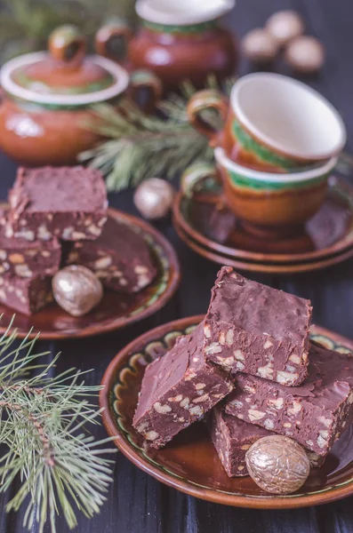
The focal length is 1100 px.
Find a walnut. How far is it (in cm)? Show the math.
Pixel: (277, 465)
Opposite edges: (248, 450), (306, 478)
Apparent size = √((306 - 248)² + (478 - 450)²) = 64 px
Real size ≈ 3.3 cm
Depth = focal length · real size / apparent size = 1100 · 3.3 / 64 = 56.7 cm
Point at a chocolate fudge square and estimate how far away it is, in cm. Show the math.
Pixel: (178, 390)
Opposite edges: (146, 439), (202, 324)
Apparent size = √((202 - 146)² + (439 - 324)²) = 128 px
Real size ≈ 6.9 cm
Depth = focal length · real size / apparent size = 1100 · 6.9 / 128 = 59.3 cm
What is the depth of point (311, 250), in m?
0.776
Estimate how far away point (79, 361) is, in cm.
68.2
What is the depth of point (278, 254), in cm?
76.4
